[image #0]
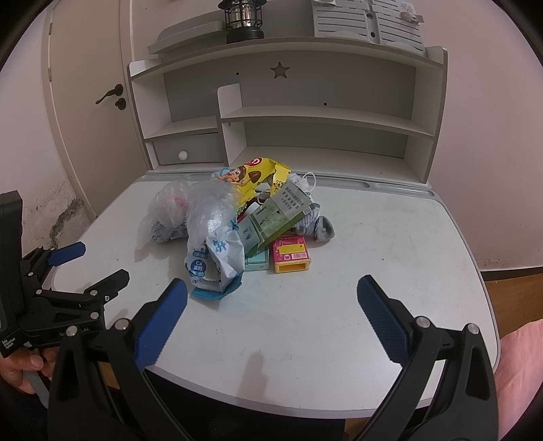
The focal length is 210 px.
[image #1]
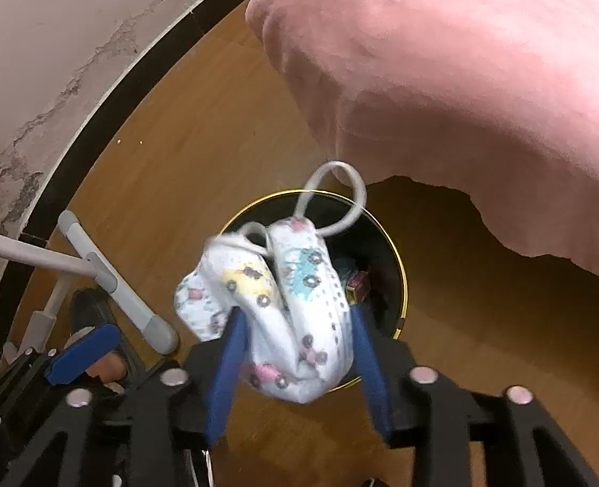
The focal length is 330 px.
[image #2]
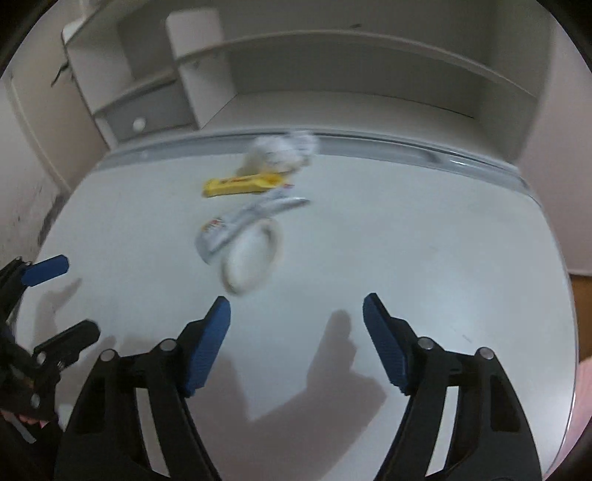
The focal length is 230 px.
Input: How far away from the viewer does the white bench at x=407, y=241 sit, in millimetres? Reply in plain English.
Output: The white bench at x=407, y=241 has a depth from the camera of 160 millimetres.
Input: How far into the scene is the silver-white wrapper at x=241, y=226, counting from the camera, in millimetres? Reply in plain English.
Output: Looking through the camera, the silver-white wrapper at x=241, y=226 is about 180 millimetres away.
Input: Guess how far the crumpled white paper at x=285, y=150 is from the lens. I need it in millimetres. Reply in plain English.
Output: The distance from the camera to the crumpled white paper at x=285, y=150 is 188 millimetres.
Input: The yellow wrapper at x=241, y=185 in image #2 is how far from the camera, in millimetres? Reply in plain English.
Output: The yellow wrapper at x=241, y=185 in image #2 sits 196 millimetres from the camera.
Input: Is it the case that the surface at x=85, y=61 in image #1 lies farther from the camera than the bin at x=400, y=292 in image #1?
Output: yes
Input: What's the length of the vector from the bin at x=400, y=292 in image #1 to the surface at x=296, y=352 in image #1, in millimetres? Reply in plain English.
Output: The 3D distance between the bin at x=400, y=292 in image #1 and the surface at x=296, y=352 in image #1 comes to 249 millimetres.
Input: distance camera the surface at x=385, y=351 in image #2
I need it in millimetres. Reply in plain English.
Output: The depth of the surface at x=385, y=351 in image #2 is 81 millimetres.
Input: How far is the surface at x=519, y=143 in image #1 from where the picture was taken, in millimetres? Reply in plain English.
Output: Relative to the camera, the surface at x=519, y=143 in image #1 sits at a depth of 203 millimetres.
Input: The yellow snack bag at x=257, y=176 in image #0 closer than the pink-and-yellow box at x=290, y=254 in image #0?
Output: no
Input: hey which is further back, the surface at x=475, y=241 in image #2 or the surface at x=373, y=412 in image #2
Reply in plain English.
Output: Measured from the camera, the farther of the surface at x=475, y=241 in image #2 and the surface at x=373, y=412 in image #2 is the surface at x=475, y=241 in image #2.
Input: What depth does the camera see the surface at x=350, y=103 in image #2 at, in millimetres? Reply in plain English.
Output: Judging by eye, the surface at x=350, y=103 in image #2 is 301 millimetres from the camera.
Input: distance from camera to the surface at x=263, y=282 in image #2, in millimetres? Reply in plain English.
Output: In camera coordinates, the surface at x=263, y=282 in image #2 has a depth of 153 millimetres.
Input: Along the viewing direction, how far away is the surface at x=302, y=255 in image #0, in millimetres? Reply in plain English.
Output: The surface at x=302, y=255 in image #0 lies at roughly 252 millimetres from the camera.
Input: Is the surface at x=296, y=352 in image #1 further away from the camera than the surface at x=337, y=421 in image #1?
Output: no
